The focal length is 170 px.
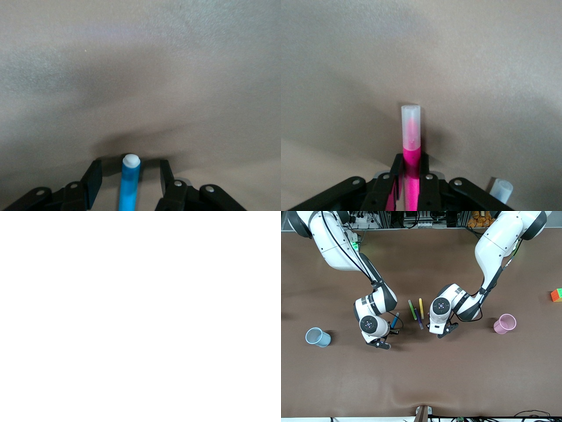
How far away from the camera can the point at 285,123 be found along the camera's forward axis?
15.6 centimetres

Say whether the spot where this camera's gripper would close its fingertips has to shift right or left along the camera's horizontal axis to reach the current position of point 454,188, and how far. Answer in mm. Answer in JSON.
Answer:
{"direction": "right", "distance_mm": 31}

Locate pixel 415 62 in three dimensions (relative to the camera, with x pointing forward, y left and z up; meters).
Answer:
(0.132, 0.006, 0.035)

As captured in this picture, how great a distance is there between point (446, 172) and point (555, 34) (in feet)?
0.45

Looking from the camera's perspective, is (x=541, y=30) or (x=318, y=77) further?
(x=318, y=77)

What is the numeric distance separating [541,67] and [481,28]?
54 millimetres

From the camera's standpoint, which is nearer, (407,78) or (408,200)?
(407,78)

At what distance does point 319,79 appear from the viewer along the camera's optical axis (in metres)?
0.14

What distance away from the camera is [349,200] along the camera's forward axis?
0.10 meters

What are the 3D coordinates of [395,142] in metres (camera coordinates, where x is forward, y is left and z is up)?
(0.153, 0.024, -0.032)

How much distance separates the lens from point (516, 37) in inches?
4.80

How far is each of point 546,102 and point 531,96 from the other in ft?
0.04

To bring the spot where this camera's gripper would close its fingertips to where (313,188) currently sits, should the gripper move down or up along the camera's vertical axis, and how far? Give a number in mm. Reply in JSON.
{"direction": "down", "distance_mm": 21}

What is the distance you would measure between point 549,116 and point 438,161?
0.323 feet

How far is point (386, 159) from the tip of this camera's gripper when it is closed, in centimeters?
2.8

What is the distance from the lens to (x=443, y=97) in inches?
5.44

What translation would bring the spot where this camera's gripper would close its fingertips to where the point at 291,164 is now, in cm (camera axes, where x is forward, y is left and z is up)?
(0.3, 12.0, 0.6)

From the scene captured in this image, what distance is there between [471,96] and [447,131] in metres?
0.04

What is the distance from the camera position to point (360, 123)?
0.492 feet

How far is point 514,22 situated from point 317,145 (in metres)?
0.19

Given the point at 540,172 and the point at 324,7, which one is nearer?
the point at 324,7

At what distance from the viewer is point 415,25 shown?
0.12 metres

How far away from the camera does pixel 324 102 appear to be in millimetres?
148

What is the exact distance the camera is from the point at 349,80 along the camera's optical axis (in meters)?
0.14

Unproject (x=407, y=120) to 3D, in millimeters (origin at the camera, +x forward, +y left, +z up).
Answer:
(137, 12, -10)
